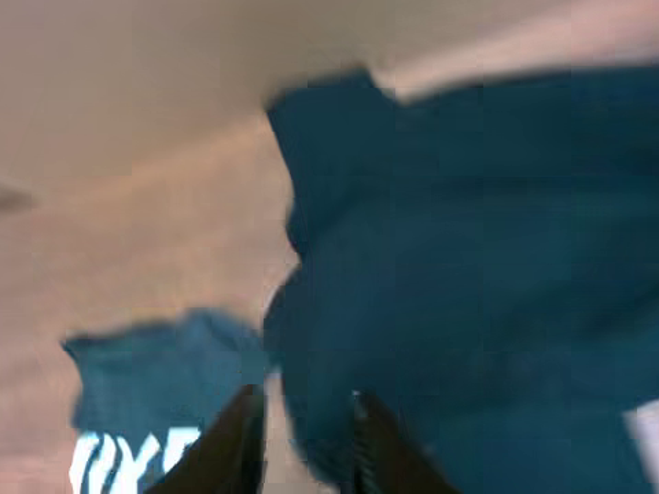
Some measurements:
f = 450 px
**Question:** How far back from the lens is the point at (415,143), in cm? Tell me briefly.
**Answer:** Approximately 54 cm.

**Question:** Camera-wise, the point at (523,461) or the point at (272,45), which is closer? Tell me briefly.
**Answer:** Going with the point at (523,461).

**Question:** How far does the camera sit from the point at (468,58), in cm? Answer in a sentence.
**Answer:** That's 57 cm.

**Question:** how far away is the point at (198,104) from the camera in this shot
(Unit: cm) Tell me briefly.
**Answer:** Somewhere near 57 cm.

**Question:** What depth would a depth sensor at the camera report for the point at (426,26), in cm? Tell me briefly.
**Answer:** 54 cm, roughly.

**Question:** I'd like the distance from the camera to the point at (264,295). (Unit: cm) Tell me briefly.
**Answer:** 55 cm or so.

